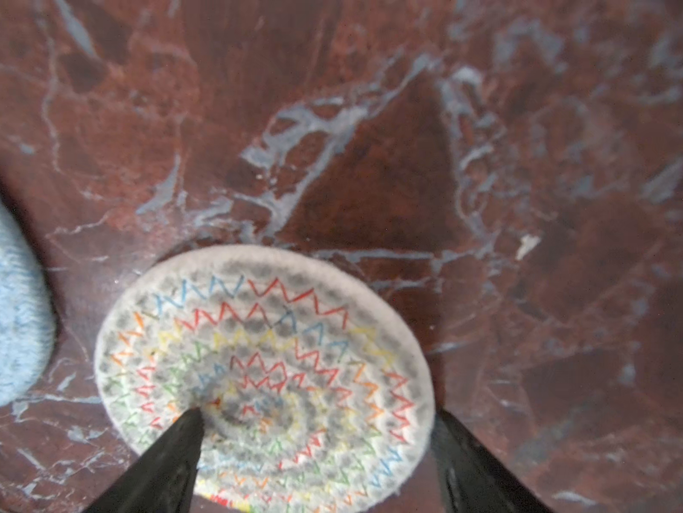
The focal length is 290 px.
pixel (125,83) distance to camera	0.062 metres
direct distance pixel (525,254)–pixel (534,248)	0.002 metres
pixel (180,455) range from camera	0.073 metres
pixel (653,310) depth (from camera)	0.085 metres
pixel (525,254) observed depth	0.078 metres
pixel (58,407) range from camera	0.098 metres
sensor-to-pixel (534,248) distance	0.078 metres
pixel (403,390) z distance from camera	0.086 metres
